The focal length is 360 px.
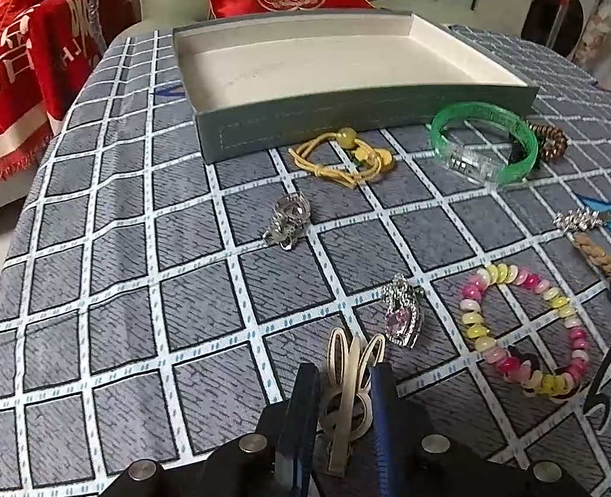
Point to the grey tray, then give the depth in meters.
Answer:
(366, 105), 0.216 meters

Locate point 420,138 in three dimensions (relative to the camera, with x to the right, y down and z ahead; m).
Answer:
(0.078, -0.078, 0.237)

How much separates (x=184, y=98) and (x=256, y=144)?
0.11 m

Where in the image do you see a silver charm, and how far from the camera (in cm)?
(289, 219), 17.6 cm

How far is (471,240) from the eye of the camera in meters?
0.18

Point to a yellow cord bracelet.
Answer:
[343,155]

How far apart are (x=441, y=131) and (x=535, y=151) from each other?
6.7 centimetres

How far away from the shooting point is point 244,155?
0.22 m

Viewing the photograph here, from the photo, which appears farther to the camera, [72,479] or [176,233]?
[176,233]

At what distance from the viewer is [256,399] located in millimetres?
126

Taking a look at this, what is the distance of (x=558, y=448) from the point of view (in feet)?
0.35

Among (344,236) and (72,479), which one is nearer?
(72,479)

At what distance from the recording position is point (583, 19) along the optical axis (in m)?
1.26

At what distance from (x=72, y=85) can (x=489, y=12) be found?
1253 mm

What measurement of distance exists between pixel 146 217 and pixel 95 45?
75.8 cm

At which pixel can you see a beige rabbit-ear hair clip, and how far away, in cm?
(347, 395), 12.0 cm

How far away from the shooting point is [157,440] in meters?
0.11

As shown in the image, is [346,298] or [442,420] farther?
[346,298]

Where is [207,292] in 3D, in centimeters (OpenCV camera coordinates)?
(-4.3, 1.9, 15.5)

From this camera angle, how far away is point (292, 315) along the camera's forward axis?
148mm

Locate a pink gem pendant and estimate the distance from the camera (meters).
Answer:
(403, 316), 0.144 meters

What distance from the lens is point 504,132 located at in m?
0.26
